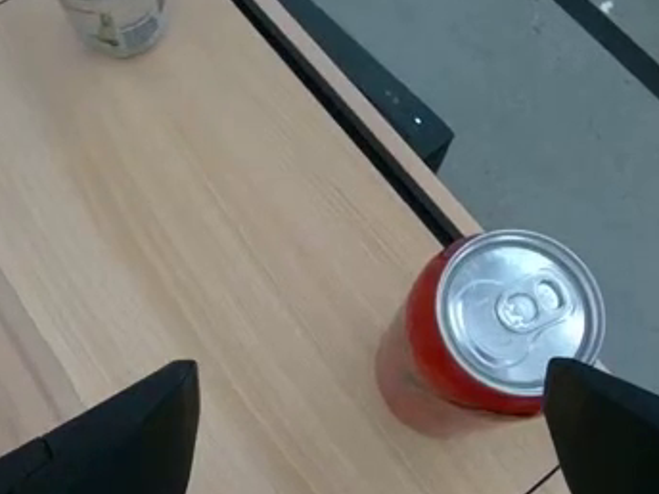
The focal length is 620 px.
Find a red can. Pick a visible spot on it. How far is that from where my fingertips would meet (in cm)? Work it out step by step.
Where the fingertips would meet: at (382, 382), depth ≈ 10.9 cm
Red can: at (502, 326), depth ≈ 19.6 cm
Ahead = object depth - fingertip depth = 19.6 - 10.9 = 8.7 cm
Right of the fingertips ≈ 4.6 cm
Down from the fingertips ≈ -0.3 cm
Distance = √(ahead² + right² + down²) = √(8.7² + 4.6² + (-0.3)²) = 9.8 cm
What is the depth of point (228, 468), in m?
0.296
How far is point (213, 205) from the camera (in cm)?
33.9
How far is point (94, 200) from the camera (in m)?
0.339
